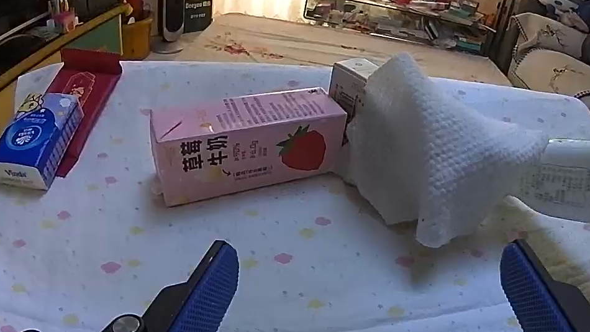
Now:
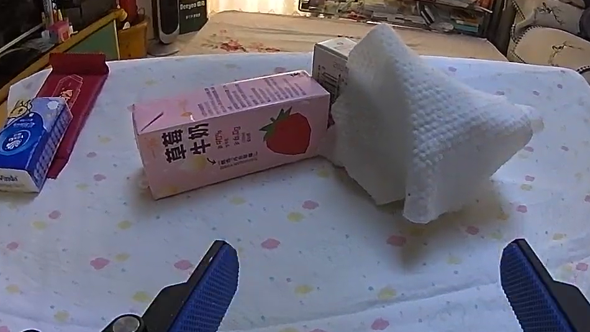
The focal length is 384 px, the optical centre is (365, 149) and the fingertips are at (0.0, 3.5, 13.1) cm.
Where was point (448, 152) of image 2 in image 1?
[462, 181]
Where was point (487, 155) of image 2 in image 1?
[497, 183]
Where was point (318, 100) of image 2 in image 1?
[335, 119]
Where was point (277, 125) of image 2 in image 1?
[294, 142]
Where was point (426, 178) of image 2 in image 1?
[440, 205]
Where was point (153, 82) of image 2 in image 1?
[167, 86]
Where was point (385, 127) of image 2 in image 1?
[400, 151]
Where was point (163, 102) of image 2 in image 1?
[181, 110]
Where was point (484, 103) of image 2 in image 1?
[497, 133]
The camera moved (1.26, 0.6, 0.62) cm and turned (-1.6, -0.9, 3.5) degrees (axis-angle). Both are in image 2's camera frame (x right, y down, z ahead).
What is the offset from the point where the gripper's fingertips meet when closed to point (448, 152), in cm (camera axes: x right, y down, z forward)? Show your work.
Match in image 1: (462, 181)
Lens distortion: small
Without the rotation = (462, 181) rotated by (1.6, 0.9, -3.5) degrees = (470, 164)
Parallax in x = 470 - 448 = 22 px
Pixels from centre = 470 - 365 = 105 px
Depth = (focal length · move right - pixels from centre · move ahead) / parallax = (384 · 1.26 - 105 · 0.62) / 22 = (483.84 - 65.1) / 22 = 418.74 / 22 = 19.0 cm
Right of the camera = (x - centre x) · depth / focal length = (448 - 365) · 19.0 / 384 = 4.1 cm
Down from the camera = (y - centre y) · depth / focal length = (152 - 149) · 19.0 / 384 = 0.1 cm
Offset = (right, down, depth) - fingertips = (4.1, 0.1, 19.0) - (0.0, 3.5, 13.1) = (4.1, -3.4, 5.9) cm
Is that point where the fingertips would close? no
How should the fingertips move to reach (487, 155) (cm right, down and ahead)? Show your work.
Match in image 1: (497, 183)
Lens distortion: too large to triangulate
Depth by eye ≈ 20.2 cm
Right of the camera ≈ 6.7 cm
Down from the camera ≈ 0.3 cm
Offset = (right, down, depth) - fingertips = (6.7, 0.3, 20.2) - (0.0, 3.5, 13.1) = (6.7, -3.2, 7.1) cm
Is that point where the fingertips would close? no
